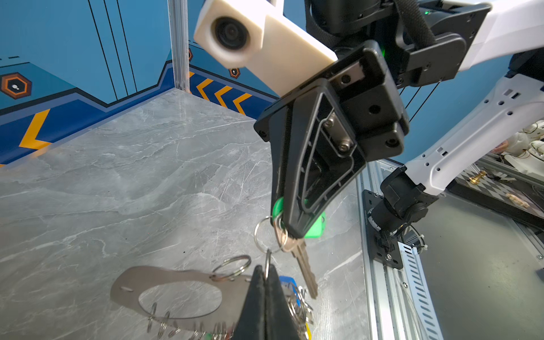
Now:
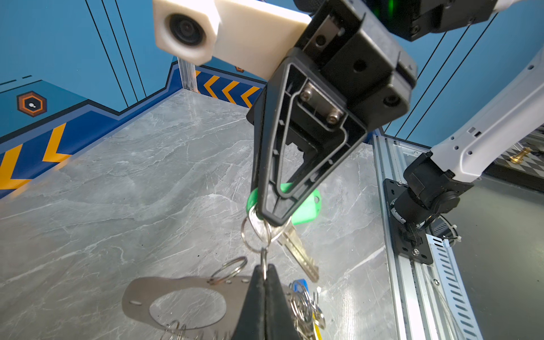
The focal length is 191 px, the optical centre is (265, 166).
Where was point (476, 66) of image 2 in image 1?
[444, 96]
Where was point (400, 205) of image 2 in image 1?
[376, 214]
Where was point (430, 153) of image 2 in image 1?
[404, 168]
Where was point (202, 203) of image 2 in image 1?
[190, 201]
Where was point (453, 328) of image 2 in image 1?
[418, 327]
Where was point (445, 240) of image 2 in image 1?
[414, 248]
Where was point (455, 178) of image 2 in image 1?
[425, 190]
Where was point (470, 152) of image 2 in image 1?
[438, 169]
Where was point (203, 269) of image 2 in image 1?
[188, 265]
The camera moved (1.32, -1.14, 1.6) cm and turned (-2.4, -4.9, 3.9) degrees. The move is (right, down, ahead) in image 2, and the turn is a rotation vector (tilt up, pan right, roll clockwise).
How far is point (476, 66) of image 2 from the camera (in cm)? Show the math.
In image 1: (444, 96)
Lens distortion: small, but non-square pixels can throw off triangulation
Estimated depth ≈ 48.2 cm
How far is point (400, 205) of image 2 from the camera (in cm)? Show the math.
In image 1: (376, 214)
Lens distortion: small
With the camera's turn undone = (376, 214) rotated by (2.4, 4.9, -3.9) degrees = (401, 199)
Parallax in y = 199 - 205 = -6 px, too small to triangulate
Estimated depth ≈ 40.8 cm
